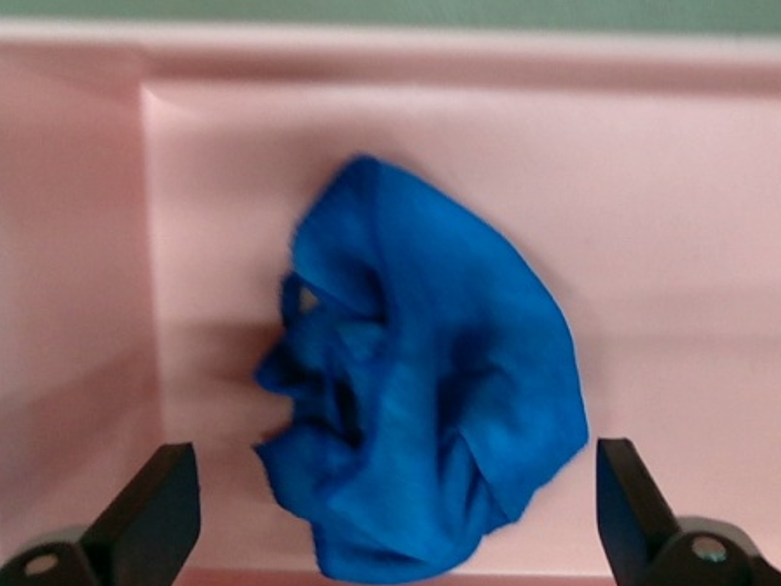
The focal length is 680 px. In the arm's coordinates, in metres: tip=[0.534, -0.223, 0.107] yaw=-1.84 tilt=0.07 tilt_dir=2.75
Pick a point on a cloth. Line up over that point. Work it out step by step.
Cloth: pixel (424, 361)
Spot straight below the gripper: (409, 346)
Gap right in the image ≈ 0.005 m
Gap up in the image ≈ -0.007 m
Image right, in the arm's axes = (cos(yaw), sin(yaw)) = (cos(-1.84), sin(-1.84)) = (-0.266, -0.964)
Image up, in the arm's axes = (-sin(yaw), cos(yaw)) = (0.964, -0.266)
Move = gap right × image right + gap up × image up = 0.005 × (-0.266, -0.964) + (-0.007) × (0.964, -0.266) = (-0.008, -0.003) m
Goal = tip + move = (0.534, -0.223) + (-0.008, -0.003) = (0.526, -0.226) m
Length of the move = √((-0.008)² + (-0.003)²) = 0.009 m
Lined up to begin with (within 0.02 m)? 0.009 < 0.02, so yes
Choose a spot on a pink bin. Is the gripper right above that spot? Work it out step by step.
Pink bin: pixel (753, 220)
Spot straight below the gripper: (409, 346)
Gap right in the image ≈ 0.136 m
Gap up in the image ≈ 0.032 m
Image right, in the arm's axes = (cos(yaw), sin(yaw)) = (cos(-1.84), sin(-1.84)) = (-0.266, -0.964)
Image up, in the arm's axes = (-sin(yaw), cos(yaw)) = (0.964, -0.266)
Move = gap right × image right + gap up × image up = 0.136 × (-0.266, -0.964) + 0.032 × (0.964, -0.266) = (-0.005, -0.140) m
Goal = tip + move = (0.534, -0.223) + (-0.005, -0.140) = (0.529, -0.363) m
Length of the move = √((-0.005)² + (-0.140)²) = 0.140 m
Lined up (within 0.02 m)? 0.140 ≥ 0.02, so no
